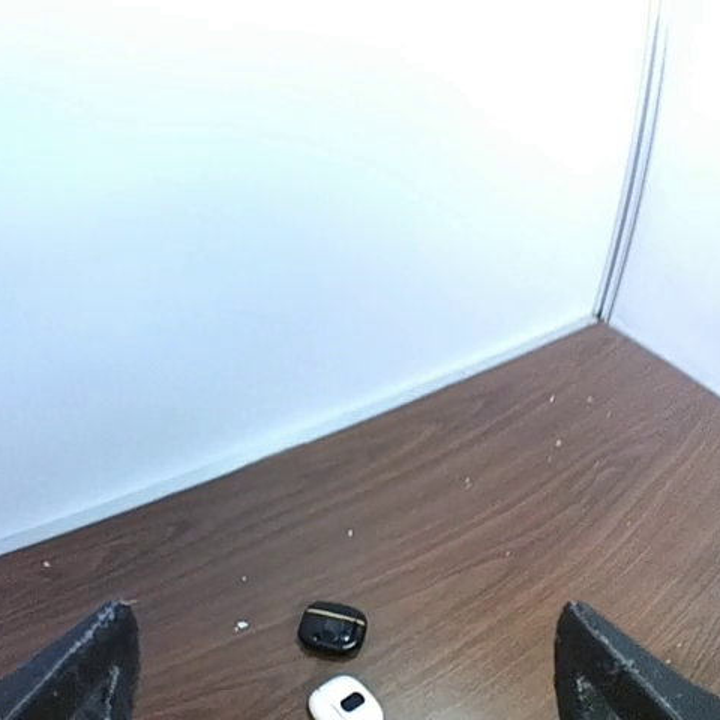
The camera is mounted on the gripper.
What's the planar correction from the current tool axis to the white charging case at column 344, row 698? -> Go 1 mm to the left and 261 mm down.
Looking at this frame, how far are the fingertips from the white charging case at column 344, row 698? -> It measures 292 mm.
